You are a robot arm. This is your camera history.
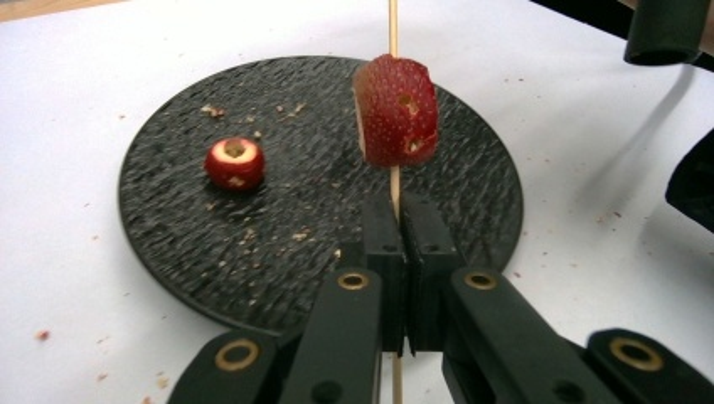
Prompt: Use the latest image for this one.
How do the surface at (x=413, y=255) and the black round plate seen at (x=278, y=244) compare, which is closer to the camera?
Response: the surface at (x=413, y=255)

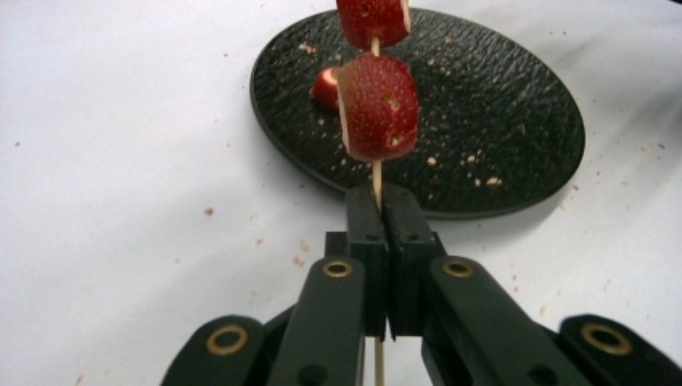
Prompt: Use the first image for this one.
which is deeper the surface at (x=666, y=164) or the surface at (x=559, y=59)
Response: I'd go with the surface at (x=559, y=59).

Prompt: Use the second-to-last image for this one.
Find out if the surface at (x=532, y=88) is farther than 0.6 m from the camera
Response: No

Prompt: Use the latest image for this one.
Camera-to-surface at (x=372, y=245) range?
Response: Around 0.073 m.

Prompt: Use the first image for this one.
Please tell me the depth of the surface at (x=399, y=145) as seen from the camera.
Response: It's roughly 0.079 m from the lens.

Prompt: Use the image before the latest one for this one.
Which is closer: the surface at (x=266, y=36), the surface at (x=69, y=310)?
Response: Looks like the surface at (x=69, y=310).

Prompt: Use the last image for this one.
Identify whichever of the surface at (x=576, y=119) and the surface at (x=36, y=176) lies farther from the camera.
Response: The surface at (x=576, y=119) lies farther out.

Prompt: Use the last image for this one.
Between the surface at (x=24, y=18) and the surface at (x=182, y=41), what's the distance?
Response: Somewhere around 0.127 m.

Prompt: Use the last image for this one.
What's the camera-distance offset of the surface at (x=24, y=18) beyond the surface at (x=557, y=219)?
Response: Around 0.080 m, I think.

